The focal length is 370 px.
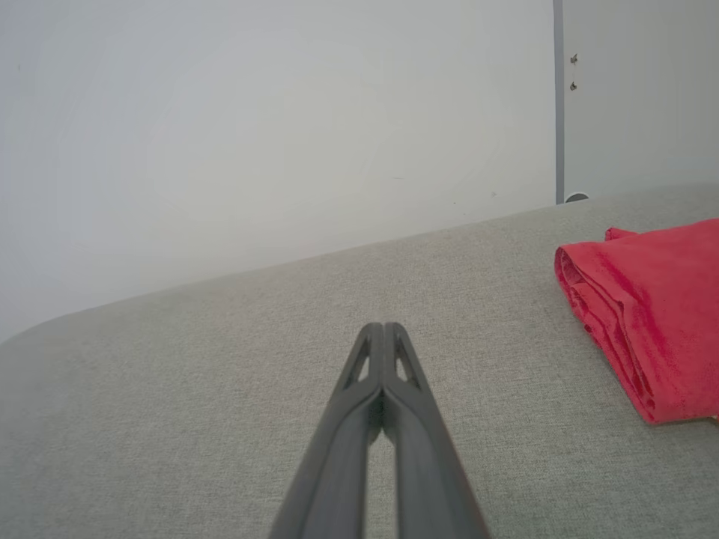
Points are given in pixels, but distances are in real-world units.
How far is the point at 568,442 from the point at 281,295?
0.292 metres

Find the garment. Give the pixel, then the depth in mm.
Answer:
(717, 314), 196 mm

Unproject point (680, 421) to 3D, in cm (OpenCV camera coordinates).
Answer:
(16.9, 8.0, 18.3)

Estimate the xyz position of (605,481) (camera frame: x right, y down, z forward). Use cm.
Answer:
(11.9, 10.3, 17.2)

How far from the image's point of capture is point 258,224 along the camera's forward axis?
69.5cm

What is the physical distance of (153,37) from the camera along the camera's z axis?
1.758ft

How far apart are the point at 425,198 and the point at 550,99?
234 millimetres

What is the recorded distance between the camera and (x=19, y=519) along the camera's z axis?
0.857 ft

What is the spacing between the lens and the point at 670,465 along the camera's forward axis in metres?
0.168

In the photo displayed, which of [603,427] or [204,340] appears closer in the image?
[603,427]

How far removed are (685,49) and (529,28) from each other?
0.766ft

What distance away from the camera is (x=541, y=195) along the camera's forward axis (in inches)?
23.84

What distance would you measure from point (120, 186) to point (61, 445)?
508 mm

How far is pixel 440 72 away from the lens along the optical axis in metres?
0.527

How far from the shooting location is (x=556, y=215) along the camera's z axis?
400 millimetres

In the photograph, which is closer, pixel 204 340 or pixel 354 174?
pixel 204 340

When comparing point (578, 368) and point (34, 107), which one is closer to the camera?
point (578, 368)

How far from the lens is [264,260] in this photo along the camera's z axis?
73.4 centimetres
